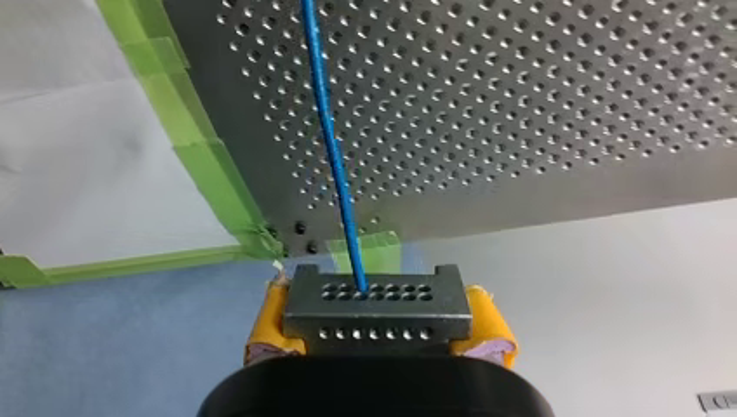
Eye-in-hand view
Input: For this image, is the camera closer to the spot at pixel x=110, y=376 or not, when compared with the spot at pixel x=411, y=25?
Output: No
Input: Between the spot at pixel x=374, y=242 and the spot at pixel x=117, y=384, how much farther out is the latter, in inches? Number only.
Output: 7.8
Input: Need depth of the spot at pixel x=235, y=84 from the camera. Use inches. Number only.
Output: 15.2
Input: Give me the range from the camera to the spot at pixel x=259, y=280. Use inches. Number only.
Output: 26.3
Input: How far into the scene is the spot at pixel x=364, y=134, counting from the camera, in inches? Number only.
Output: 16.4
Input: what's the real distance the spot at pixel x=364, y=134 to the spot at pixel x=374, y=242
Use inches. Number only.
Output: 5.1
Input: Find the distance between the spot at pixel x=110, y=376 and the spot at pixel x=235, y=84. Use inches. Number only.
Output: 19.9
